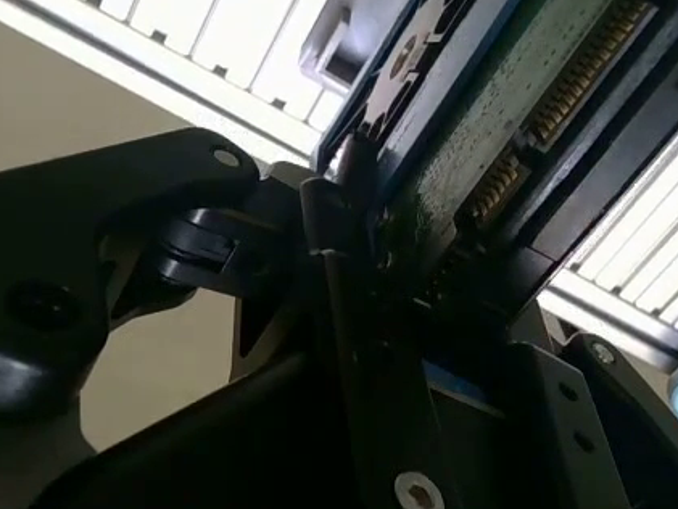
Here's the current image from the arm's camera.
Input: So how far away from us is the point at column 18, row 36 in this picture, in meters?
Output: Roughly 1.227 m from the viewpoint.
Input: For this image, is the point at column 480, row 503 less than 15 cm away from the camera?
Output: yes
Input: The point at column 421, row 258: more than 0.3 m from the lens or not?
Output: no
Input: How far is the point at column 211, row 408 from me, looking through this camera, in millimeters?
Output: About 76 mm from the camera.
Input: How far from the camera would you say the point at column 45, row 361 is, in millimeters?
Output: Approximately 66 mm.
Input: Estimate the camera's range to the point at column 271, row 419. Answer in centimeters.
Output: It's roughly 7.9 cm from the lens.
